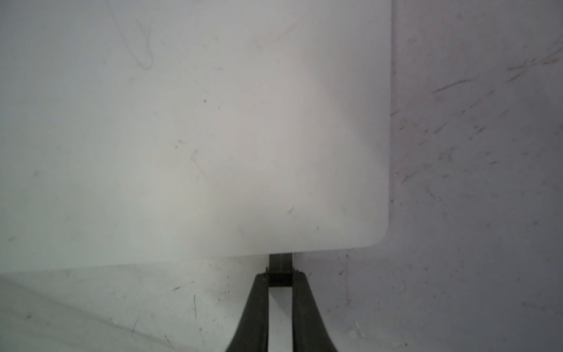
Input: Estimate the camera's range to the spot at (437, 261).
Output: 10.5 centimetres
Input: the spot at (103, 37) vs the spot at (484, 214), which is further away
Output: the spot at (484, 214)
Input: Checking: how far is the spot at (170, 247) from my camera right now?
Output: 8.5 centimetres
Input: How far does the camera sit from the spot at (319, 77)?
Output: 7.9 centimetres
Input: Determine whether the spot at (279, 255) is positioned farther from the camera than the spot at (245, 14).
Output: yes
